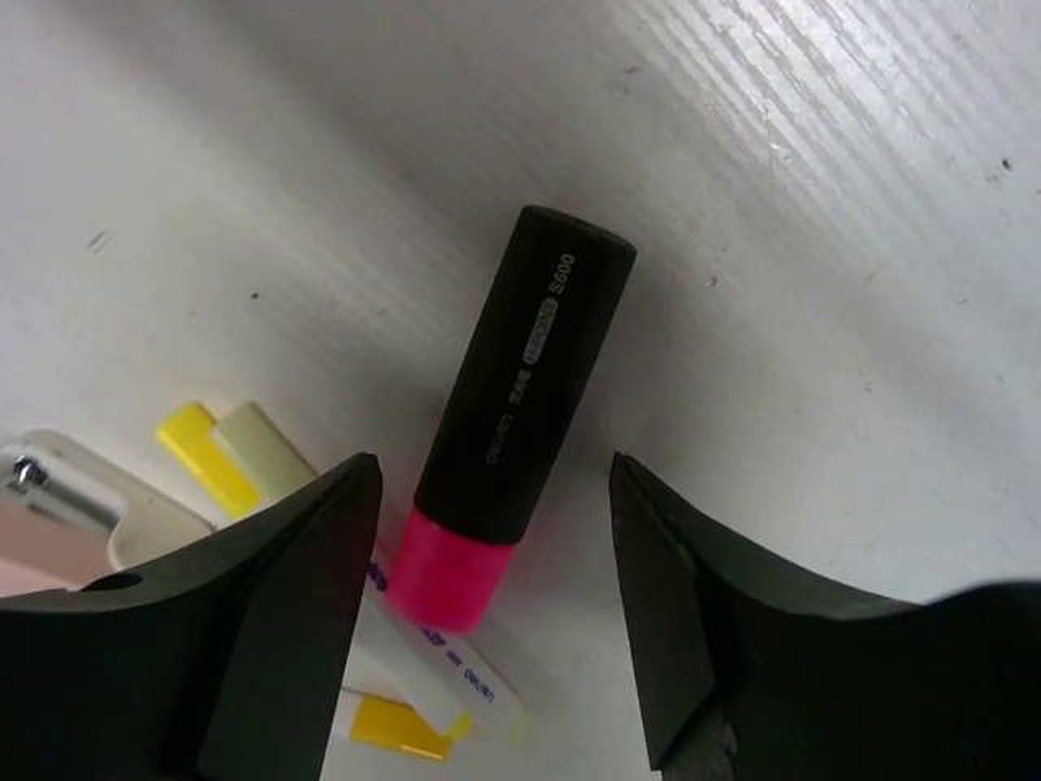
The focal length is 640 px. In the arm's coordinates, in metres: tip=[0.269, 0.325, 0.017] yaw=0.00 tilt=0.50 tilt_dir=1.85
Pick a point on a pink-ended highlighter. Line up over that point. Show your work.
Pink-ended highlighter: pixel (558, 285)
Where the gripper would land: (493, 471)
Error right in the picture: about 0.015 m
Error up in the picture: about 0.046 m
Picture right, in the arm's axes = (cos(yaw), sin(yaw)) = (cos(0.00), sin(0.00)) = (1.000, 0.000)
Picture up, in the arm's axes = (-sin(yaw), cos(yaw)) = (0.000, 1.000)
Move = error right * picture right + error up * picture up = 0.015 * (1.000, 0.000) + 0.046 * (0.000, 1.000) = (0.015, 0.046) m
Target = tip + move = (0.269, 0.325) + (0.015, 0.046) = (0.284, 0.371) m
Distance to move = sqrt(0.015^2 + 0.046^2) = 0.048 m
Lined up to begin with (within 0.02 m)? 0.048 >= 0.02, so no
